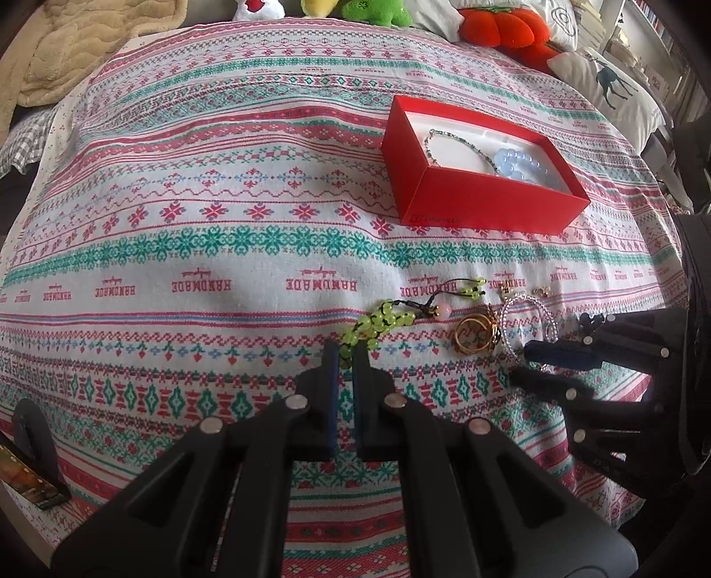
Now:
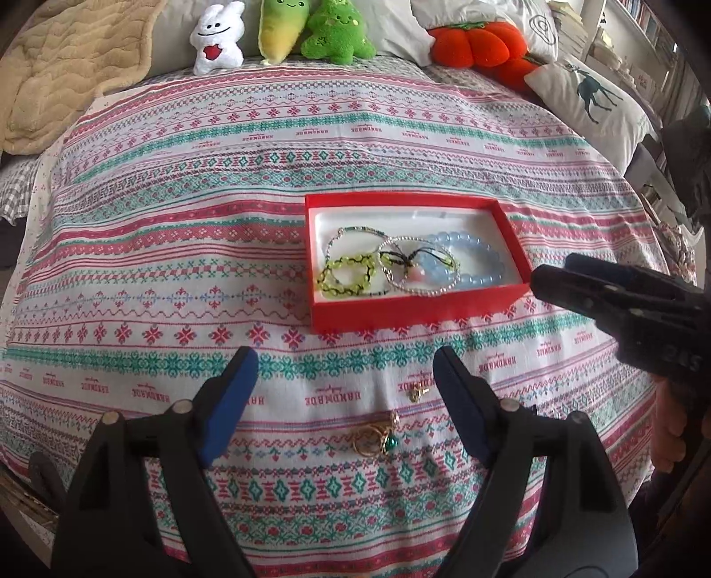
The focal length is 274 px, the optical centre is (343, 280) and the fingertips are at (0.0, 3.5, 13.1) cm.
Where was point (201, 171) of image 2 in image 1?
[267, 83]
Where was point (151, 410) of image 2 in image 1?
[197, 306]
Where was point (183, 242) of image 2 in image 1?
[252, 133]
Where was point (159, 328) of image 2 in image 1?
[223, 205]
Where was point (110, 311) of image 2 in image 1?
[156, 192]
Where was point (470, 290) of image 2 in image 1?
[546, 189]
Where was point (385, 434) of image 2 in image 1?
[495, 323]
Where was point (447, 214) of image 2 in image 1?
[509, 140]
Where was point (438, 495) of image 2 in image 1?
[532, 403]
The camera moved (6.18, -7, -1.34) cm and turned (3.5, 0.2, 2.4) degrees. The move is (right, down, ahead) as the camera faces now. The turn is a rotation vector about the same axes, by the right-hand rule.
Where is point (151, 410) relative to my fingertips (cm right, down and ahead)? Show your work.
Match in image 1: (197, 306)
Lens distortion: too large to triangulate
Depth ≈ 14.9 cm
Right of the camera ≈ -14.2 cm
Down from the camera ≈ 9.6 cm
From the fingertips = (right, down, depth) − fingertips = (-14.2, 9.6, 14.9) − (0.0, 3.5, 13.1) = (-14.2, 6.1, 1.8) cm
Is that point where the fingertips would close? no
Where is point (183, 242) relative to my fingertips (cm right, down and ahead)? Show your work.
Match in image 1: (252, 133)
Lens distortion: too large to triangulate
Depth ≈ 20.9 cm
Right of the camera ≈ -14.0 cm
Down from the camera ≈ -3.4 cm
From the fingertips = (right, down, depth) − fingertips = (-14.0, -3.4, 20.9) − (0.0, 3.5, 13.1) = (-14.0, -6.9, 7.8) cm
Is that point where the fingertips would close? no
